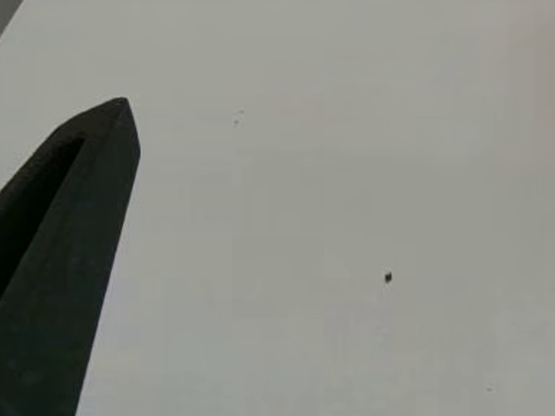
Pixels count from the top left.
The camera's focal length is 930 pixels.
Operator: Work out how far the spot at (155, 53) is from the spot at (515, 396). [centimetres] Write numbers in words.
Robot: Twenty-six centimetres.
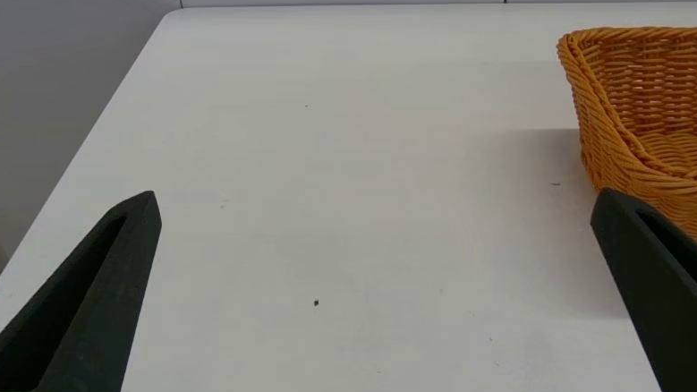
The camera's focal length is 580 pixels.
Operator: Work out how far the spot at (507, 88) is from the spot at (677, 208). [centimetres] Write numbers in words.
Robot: Twenty-six centimetres.
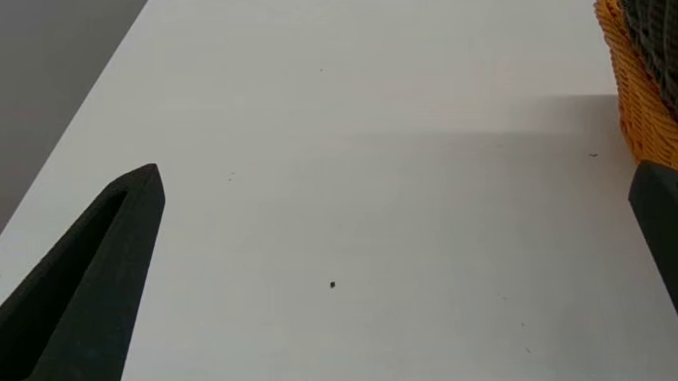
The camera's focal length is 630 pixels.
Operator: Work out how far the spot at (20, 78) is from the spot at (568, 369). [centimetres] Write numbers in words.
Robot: Seventy-eight centimetres.
